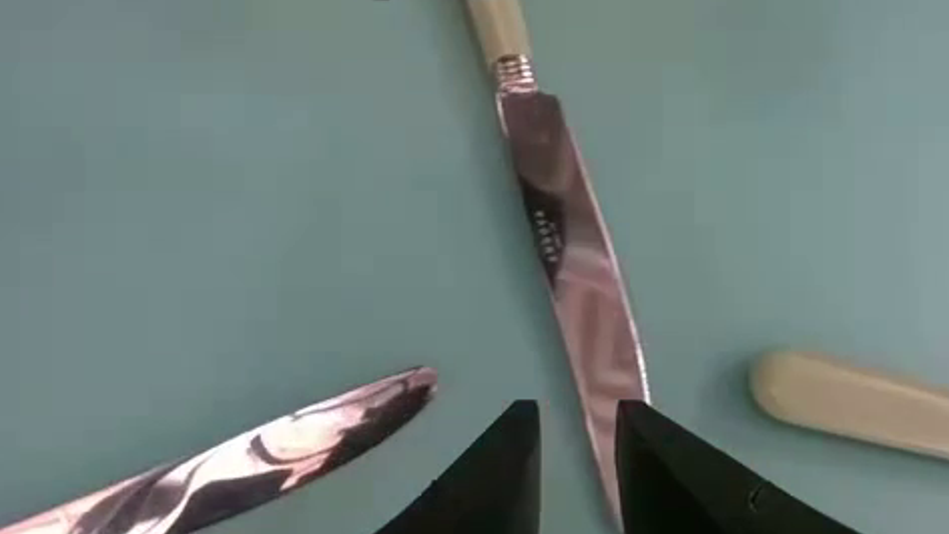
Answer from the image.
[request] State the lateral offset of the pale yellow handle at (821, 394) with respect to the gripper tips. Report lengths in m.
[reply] Right by 0.055 m
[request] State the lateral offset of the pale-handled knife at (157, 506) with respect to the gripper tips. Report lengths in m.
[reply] Left by 0.085 m
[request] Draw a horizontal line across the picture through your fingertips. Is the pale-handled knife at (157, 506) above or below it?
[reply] Below
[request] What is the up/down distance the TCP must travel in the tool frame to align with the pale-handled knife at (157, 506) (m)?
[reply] Down by 0.024 m
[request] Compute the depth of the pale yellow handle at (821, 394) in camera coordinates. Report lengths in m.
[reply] 0.146 m
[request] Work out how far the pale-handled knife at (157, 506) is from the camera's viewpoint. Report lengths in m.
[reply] 0.132 m
